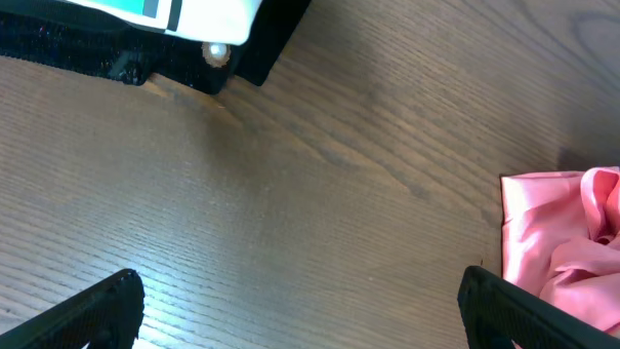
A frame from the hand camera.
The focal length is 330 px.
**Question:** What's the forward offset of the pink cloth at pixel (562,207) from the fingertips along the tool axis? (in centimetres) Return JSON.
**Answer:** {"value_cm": 21.0}

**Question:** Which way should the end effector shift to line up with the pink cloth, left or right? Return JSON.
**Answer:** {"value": "right"}

